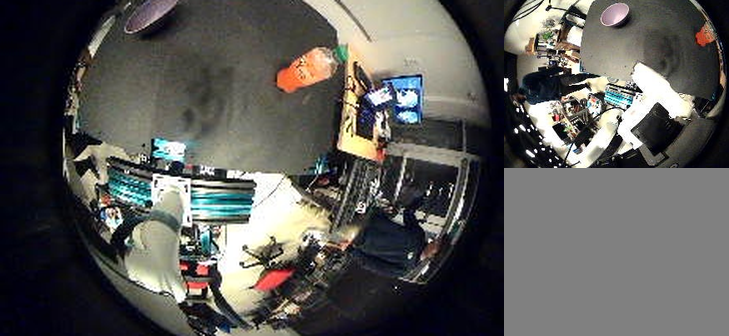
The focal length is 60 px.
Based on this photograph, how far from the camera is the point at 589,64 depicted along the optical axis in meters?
0.468

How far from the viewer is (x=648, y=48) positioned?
265 mm

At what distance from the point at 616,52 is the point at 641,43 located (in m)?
0.146

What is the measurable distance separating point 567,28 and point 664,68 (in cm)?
152.1

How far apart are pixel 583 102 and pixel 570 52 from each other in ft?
5.475

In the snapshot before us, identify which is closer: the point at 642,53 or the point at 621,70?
the point at 642,53

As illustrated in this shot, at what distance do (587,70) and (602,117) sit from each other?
1.883 metres

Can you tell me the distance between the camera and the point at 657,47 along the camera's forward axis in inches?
9.66

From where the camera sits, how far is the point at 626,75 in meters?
0.341

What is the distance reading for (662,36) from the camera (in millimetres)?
219

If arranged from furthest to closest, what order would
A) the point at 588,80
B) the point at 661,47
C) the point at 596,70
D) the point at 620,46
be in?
the point at 588,80 > the point at 596,70 > the point at 620,46 > the point at 661,47

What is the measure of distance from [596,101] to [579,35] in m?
1.291

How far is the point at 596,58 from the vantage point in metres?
0.426

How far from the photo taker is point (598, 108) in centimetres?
139.0

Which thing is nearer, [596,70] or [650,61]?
[650,61]

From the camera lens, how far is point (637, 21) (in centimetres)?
25.1

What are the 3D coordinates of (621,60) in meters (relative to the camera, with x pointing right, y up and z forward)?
(0.031, 0.129, 0.340)

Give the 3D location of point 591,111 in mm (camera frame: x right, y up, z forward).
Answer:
(-624, -692, 1506)

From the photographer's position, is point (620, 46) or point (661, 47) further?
point (620, 46)

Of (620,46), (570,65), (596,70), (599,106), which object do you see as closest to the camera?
(620,46)

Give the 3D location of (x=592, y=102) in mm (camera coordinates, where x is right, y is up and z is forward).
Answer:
(-530, -414, 1398)

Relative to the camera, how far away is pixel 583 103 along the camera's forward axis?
6.842 ft

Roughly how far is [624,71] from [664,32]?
29.4cm
